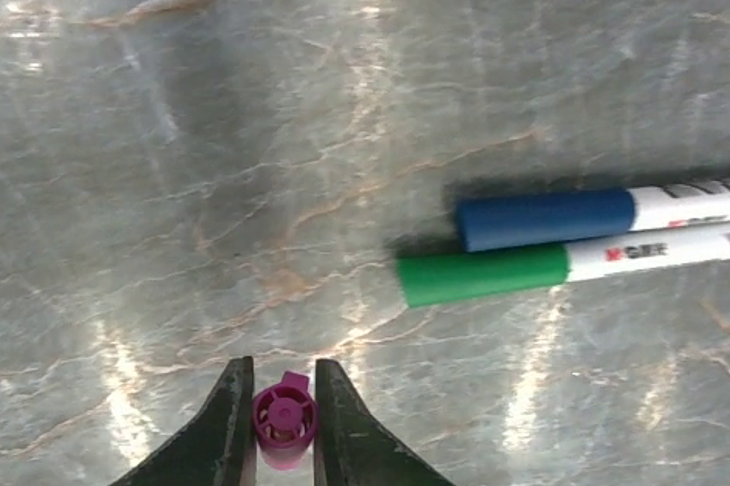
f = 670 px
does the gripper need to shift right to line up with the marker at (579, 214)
Yes.
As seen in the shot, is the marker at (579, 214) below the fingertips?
No.
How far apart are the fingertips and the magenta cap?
About 2.0 centimetres.
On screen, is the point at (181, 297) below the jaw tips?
No.
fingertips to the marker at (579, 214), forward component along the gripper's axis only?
About 2.9 centimetres.
